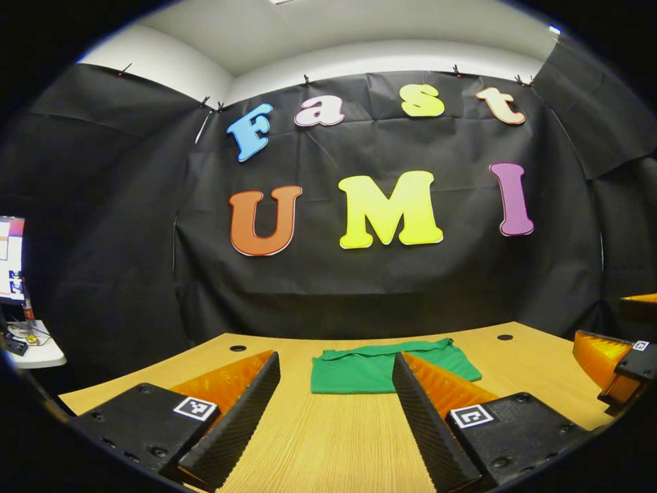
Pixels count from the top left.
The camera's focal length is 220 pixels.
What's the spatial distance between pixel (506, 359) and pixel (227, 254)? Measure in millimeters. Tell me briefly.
The distance from pixel (506, 359) to pixel (227, 254) is 970 millimeters.
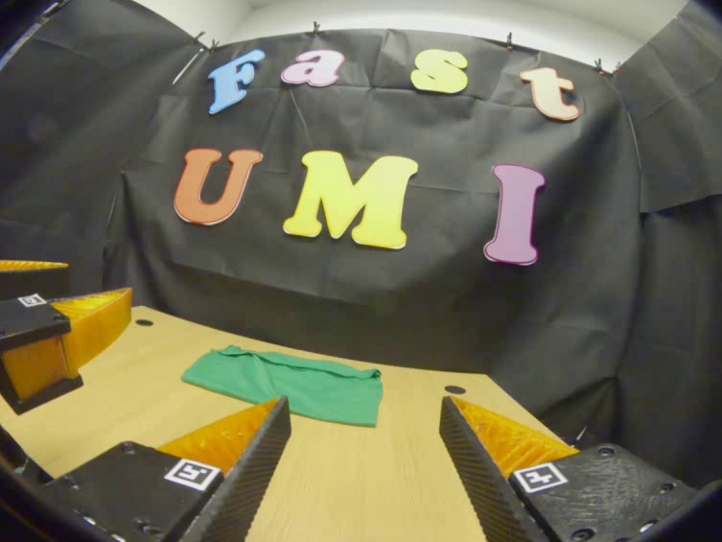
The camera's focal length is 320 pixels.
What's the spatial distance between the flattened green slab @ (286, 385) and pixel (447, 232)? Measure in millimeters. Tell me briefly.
The distance from the flattened green slab @ (286, 385) to pixel (447, 232) is 582 millimeters.
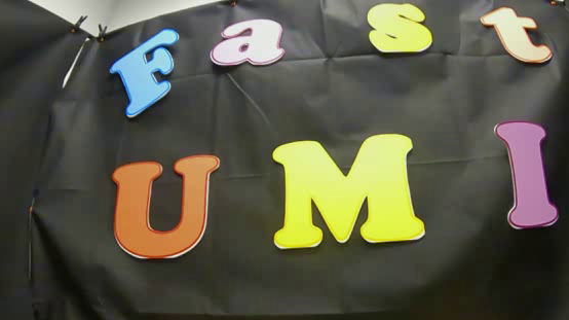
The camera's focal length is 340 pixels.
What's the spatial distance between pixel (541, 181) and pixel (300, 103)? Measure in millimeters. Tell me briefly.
The distance from pixel (541, 181) to pixel (300, 103) is 671 millimeters.
